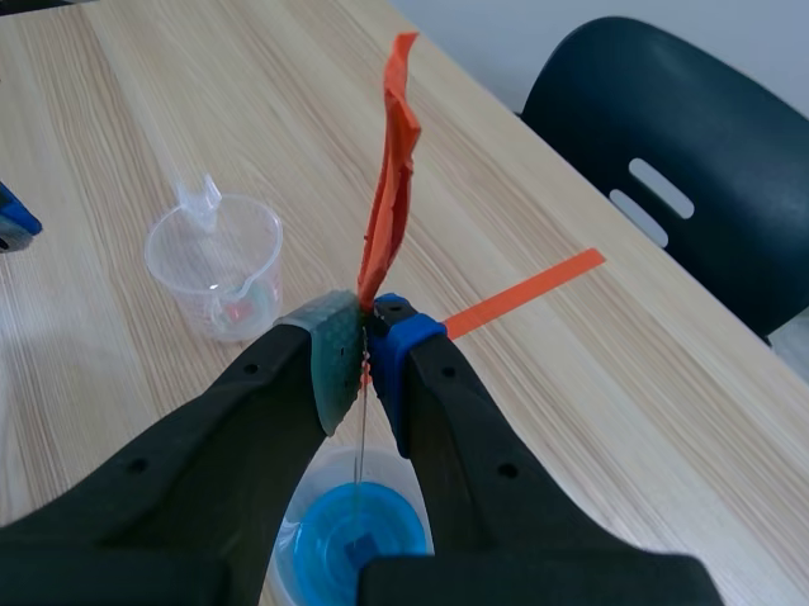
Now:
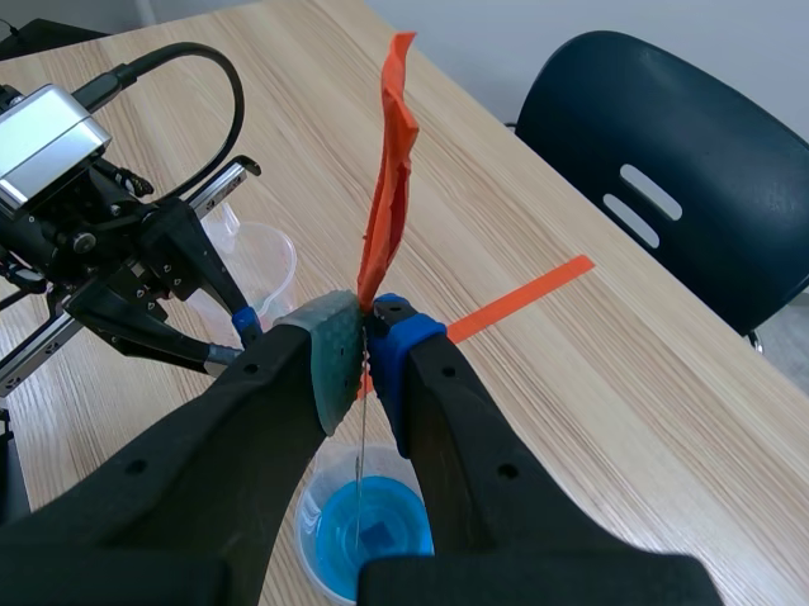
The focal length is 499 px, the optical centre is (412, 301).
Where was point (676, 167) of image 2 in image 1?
[689, 163]
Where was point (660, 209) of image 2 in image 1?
[669, 207]
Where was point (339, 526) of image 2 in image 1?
[320, 537]
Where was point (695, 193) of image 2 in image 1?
[708, 191]
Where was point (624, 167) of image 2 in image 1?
[634, 162]
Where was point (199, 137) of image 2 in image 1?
[185, 110]
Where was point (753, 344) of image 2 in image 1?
[771, 349]
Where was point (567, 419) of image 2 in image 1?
[575, 423]
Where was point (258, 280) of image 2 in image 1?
[240, 261]
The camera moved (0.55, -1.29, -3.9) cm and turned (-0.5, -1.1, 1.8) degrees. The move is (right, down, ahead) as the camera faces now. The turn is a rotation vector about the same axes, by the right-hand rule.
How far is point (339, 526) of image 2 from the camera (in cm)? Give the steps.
In image 1: (320, 537)
Lens distortion: small
Corrected for the turn = (320, 537) rotated by (0.5, 1.1, -1.8) degrees = (338, 534)
Disparity in y = 534 - 526 = 8 px, too small to triangulate
Depth ≈ 35.5 cm
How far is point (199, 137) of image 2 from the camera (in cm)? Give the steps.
In image 1: (185, 110)
Lens distortion: small
Corrected for the turn = (185, 110) rotated by (0.5, 1.1, -1.8) degrees = (190, 114)
Disparity in y = 114 - 137 = -23 px
Pixels from centre = 114 - 301 = -187 px
Depth = (focal length * move down - pixels from centre * move ahead) / disparity = (499 * (-1.29) - (-187) * (-3.9)) / (-23) = (-643.71 - 729.3) / (-23) = -1373.01 / (-23) = 59.7 cm
